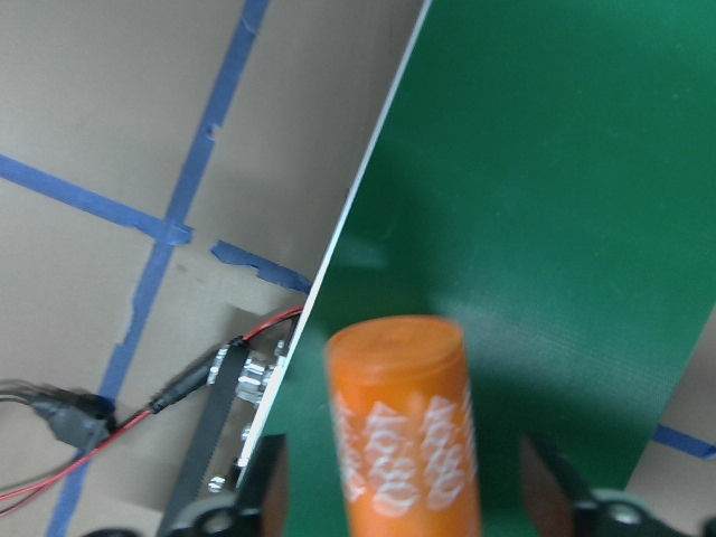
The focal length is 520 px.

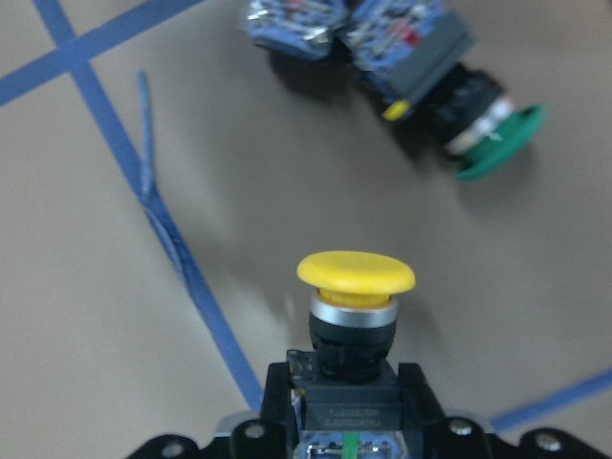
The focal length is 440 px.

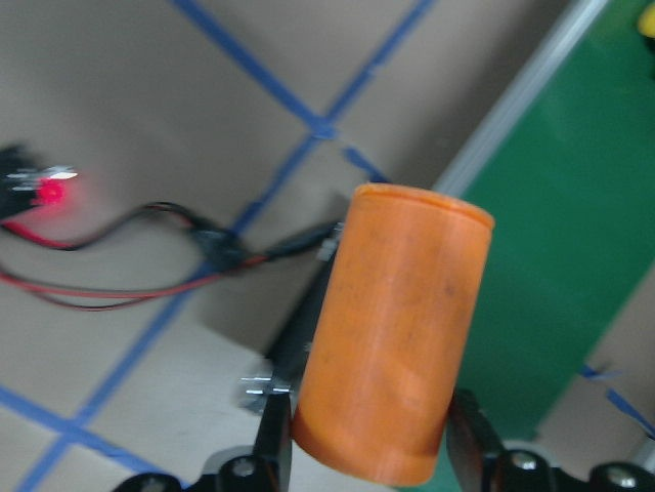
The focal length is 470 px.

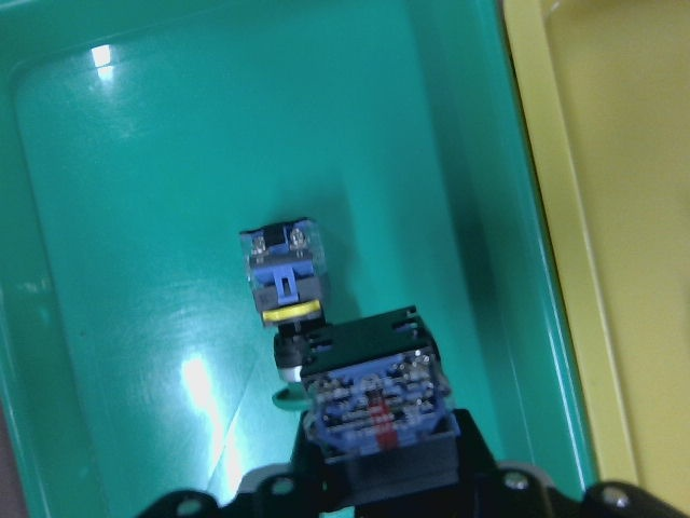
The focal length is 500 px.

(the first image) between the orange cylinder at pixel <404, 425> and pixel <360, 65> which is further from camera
pixel <360, 65>
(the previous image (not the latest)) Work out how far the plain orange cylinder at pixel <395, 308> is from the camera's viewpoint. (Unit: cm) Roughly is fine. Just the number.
13
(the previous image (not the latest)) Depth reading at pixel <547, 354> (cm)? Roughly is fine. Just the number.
30
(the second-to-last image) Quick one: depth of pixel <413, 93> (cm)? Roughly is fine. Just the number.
33
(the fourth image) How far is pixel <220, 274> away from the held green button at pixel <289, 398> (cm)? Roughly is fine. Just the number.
7
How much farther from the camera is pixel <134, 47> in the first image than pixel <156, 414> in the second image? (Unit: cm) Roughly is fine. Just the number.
5
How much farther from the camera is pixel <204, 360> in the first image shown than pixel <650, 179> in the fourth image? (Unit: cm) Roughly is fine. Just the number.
6
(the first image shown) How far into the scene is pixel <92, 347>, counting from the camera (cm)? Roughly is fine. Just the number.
28
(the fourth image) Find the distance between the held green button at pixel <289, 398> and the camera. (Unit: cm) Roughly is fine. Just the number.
23
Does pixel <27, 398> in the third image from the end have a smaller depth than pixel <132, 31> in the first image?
Yes.
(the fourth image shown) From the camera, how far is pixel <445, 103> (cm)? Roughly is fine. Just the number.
22
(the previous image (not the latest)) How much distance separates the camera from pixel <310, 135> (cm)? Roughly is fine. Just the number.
31
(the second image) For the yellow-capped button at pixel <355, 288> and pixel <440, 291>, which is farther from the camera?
pixel <440, 291>
